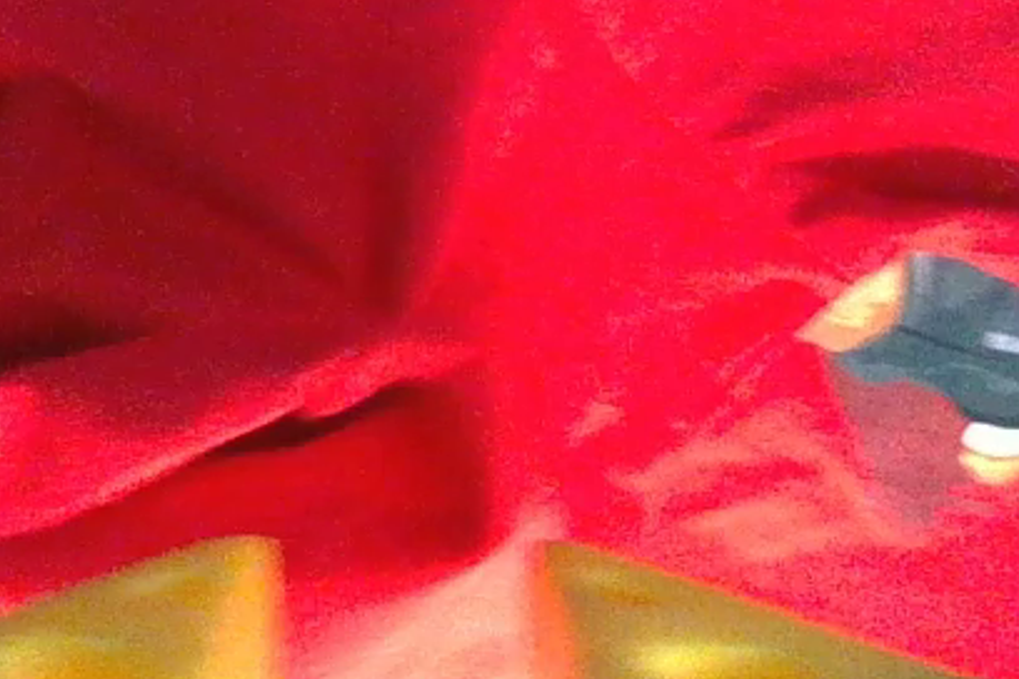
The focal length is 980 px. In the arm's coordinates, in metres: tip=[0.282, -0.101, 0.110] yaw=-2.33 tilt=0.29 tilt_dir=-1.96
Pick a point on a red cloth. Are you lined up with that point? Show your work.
Red cloth: pixel (320, 98)
Where the gripper would land: (268, 258)
Error right in the picture ≈ 0.012 m
Error up in the picture ≈ 0.027 m
Picture right, in the arm's axes = (cos(yaw), sin(yaw)) = (cos(-2.33), sin(-2.33)) = (-0.688, -0.725)
Picture up, in the arm's axes = (-sin(yaw), cos(yaw)) = (0.725, -0.688)
Move = error right · picture right + error up · picture up = 0.012 · (-0.688, -0.725) + 0.027 · (0.725, -0.688) = (0.011, -0.027) m
Target = tip + move = (0.282, -0.101) + (0.011, -0.027) = (0.293, -0.128) m
Length of the move = √(0.011² + (-0.027)²) = 0.029 m
Lined up (within 0.02 m)? 0.029 ≥ 0.02, so no
